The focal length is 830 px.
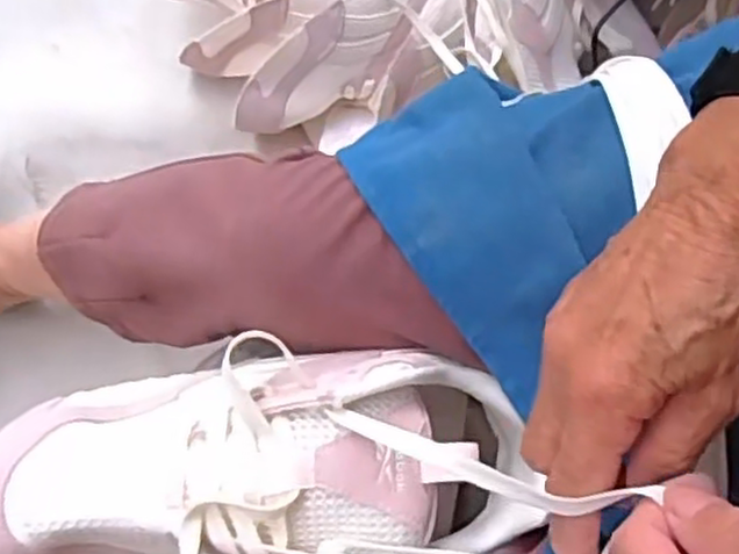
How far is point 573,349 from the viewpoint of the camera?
271 millimetres

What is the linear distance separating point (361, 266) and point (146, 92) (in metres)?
0.45

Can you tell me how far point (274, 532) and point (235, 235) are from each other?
0.13 meters

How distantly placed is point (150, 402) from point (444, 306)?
0.14m

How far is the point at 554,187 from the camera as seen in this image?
1.158 ft

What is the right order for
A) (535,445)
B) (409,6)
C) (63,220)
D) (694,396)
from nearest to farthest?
(694,396) < (535,445) < (63,220) < (409,6)

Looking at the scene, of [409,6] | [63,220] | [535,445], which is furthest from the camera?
[409,6]

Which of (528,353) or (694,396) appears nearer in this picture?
(694,396)

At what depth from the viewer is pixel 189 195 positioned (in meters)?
0.46

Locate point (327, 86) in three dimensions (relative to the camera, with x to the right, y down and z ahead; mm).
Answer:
(-33, -154, 662)

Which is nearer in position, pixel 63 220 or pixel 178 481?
pixel 178 481

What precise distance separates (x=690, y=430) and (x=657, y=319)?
4.3 centimetres

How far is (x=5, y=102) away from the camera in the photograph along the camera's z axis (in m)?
0.76

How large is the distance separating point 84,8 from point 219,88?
161 mm

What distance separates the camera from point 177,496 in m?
0.36

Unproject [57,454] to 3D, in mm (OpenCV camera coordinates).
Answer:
(-126, 72, 366)

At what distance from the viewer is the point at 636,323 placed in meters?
0.26

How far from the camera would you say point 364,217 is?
36.7cm

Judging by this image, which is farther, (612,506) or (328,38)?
(328,38)

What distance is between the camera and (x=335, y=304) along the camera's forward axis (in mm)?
375

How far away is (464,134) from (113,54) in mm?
496

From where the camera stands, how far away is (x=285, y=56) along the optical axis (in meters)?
0.64

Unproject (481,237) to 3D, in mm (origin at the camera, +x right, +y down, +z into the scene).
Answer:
(49, -17, 357)
